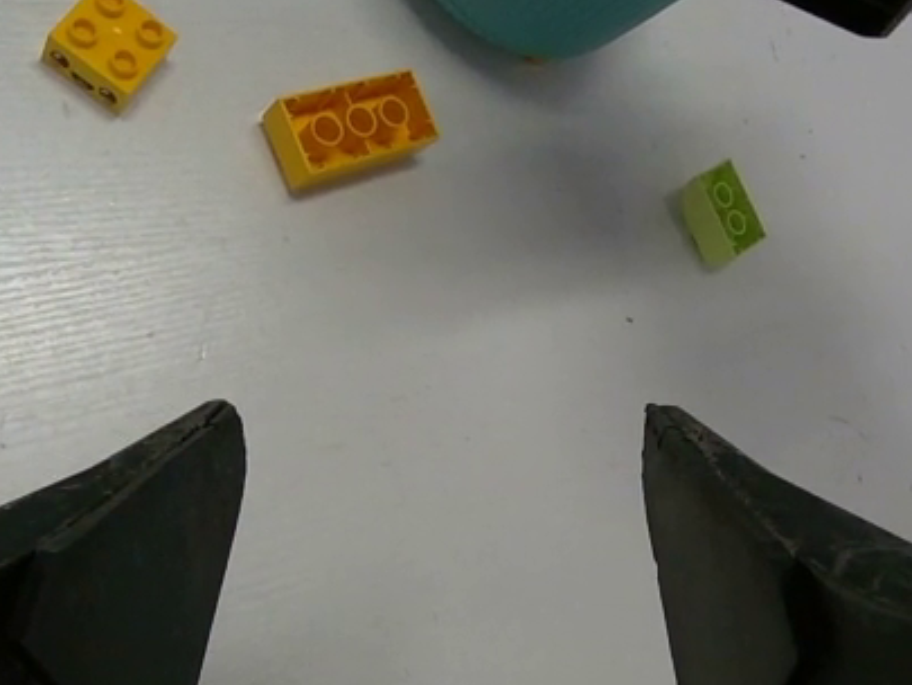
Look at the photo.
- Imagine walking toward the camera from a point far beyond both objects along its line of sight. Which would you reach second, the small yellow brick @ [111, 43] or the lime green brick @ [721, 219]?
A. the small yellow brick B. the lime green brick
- A
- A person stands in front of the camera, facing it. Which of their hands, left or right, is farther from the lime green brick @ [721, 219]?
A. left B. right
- B
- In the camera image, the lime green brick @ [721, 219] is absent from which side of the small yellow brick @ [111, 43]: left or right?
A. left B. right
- A
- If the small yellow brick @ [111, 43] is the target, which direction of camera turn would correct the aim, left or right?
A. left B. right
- A
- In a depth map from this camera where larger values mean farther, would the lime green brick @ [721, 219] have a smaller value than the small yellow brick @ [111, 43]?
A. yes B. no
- B
